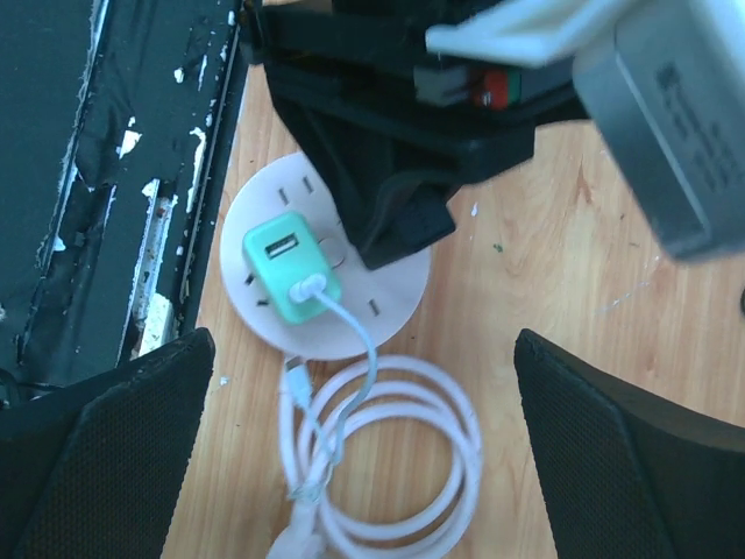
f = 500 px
### Does the mint-green USB charger plug lie closer than 0.12 metres to the tips of the claw?
A. No
B. Yes
B.

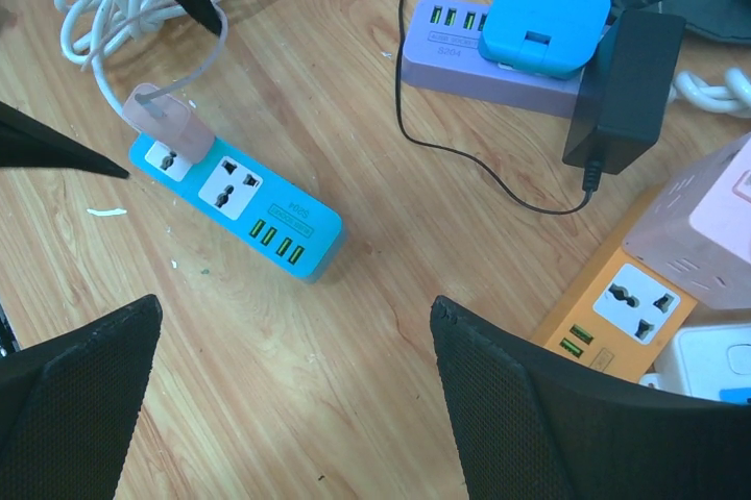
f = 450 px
### Does the teal power strip lie closer than 0.2 metres to the tips of the claw?
A. Yes
B. No
A.

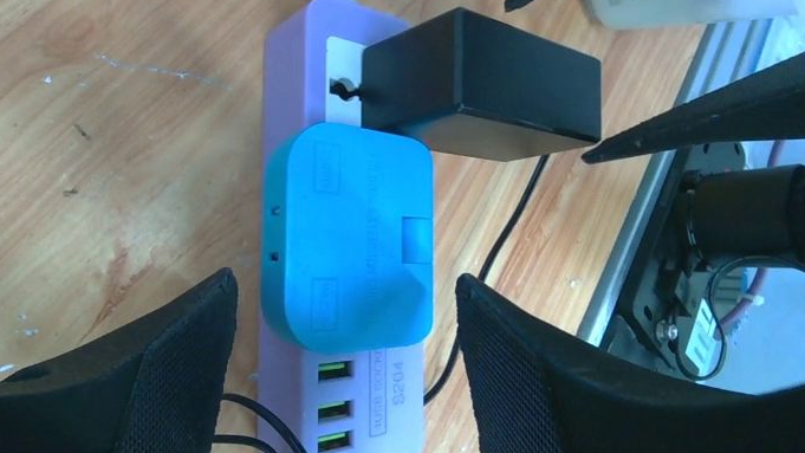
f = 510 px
### Does the blue adapter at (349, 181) lie closer than 0.069 metres to the tips of the claw?
A. Yes
B. No
A.

